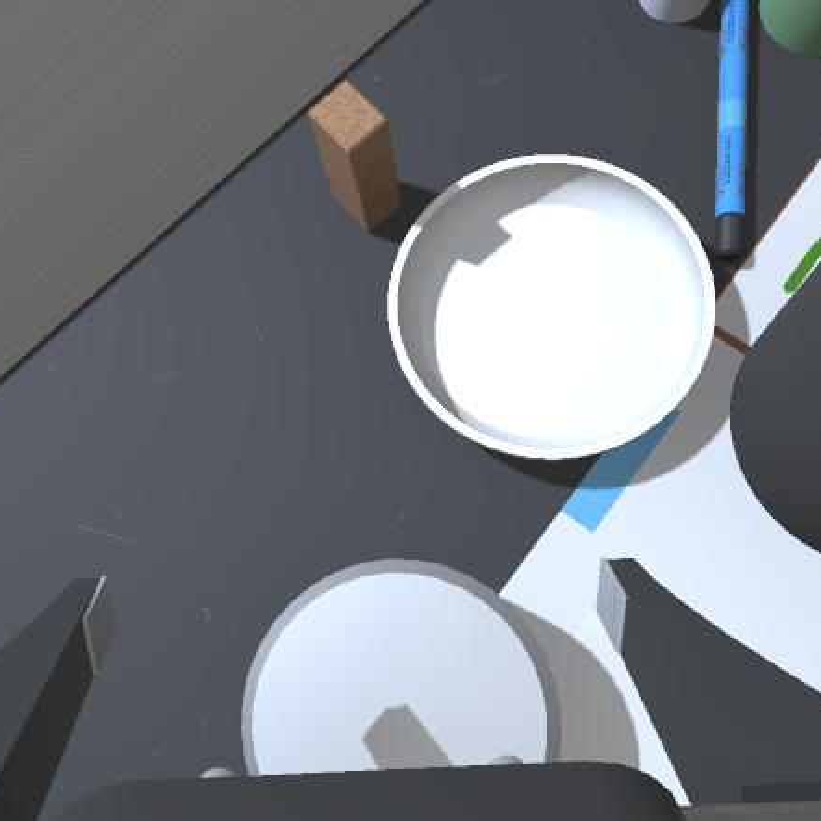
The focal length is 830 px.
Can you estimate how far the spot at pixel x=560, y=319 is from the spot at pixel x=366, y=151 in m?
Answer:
0.08
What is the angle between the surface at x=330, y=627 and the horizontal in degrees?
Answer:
0
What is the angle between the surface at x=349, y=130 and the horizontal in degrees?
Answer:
1
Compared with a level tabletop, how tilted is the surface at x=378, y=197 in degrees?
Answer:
90
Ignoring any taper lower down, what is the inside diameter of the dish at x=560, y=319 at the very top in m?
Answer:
0.09
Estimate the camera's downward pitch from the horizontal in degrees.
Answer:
75
